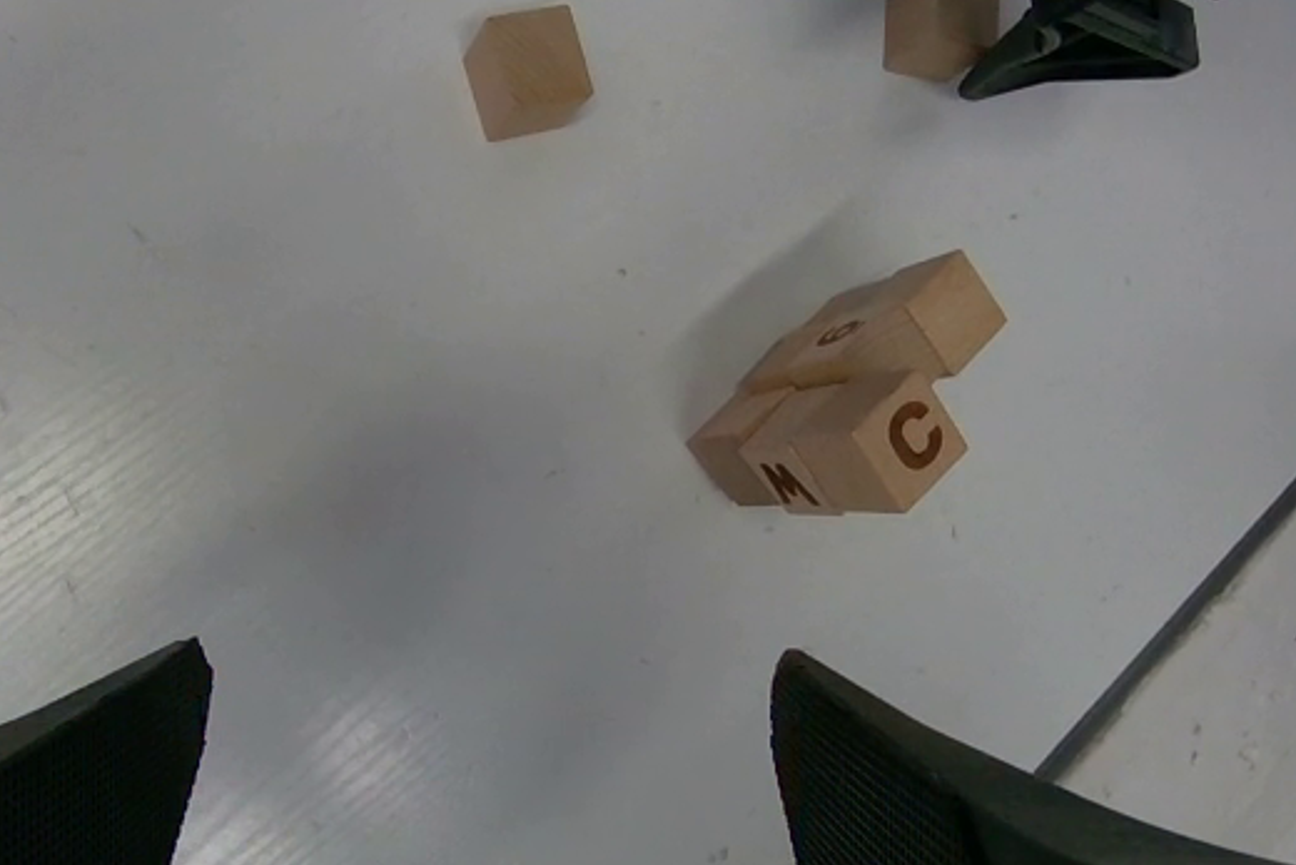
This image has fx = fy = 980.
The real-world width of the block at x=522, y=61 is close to 0.04 m.
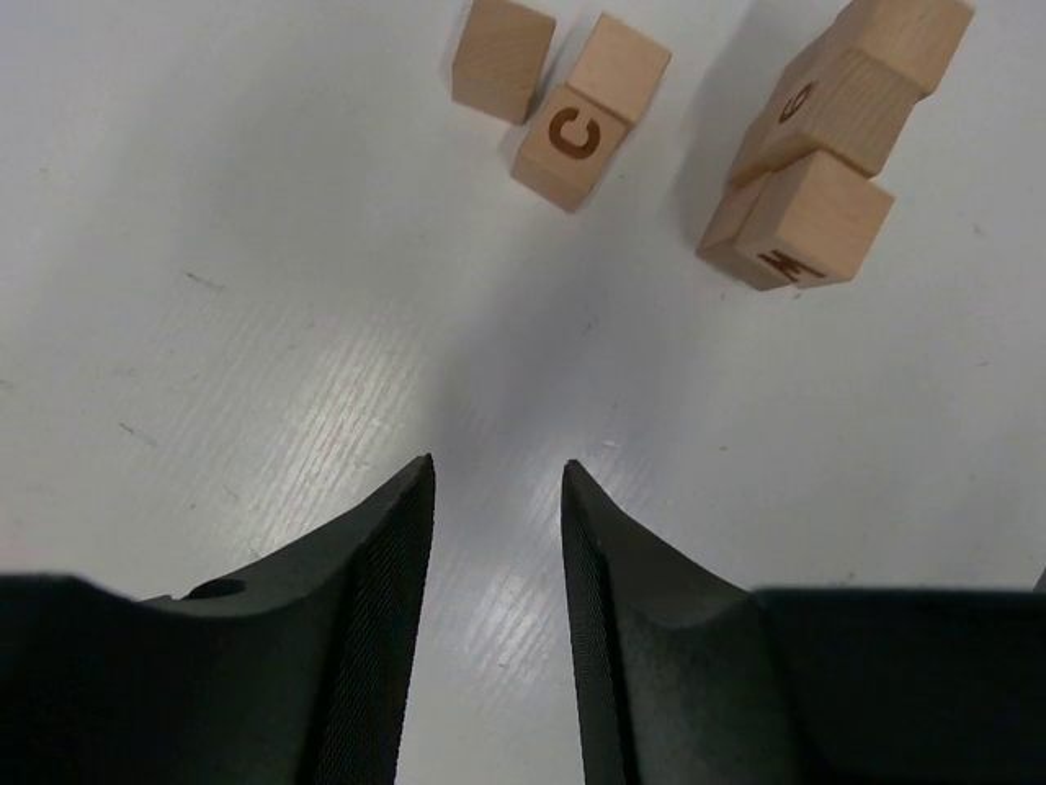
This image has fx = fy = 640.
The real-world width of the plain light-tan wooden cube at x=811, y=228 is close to 0.04 m.
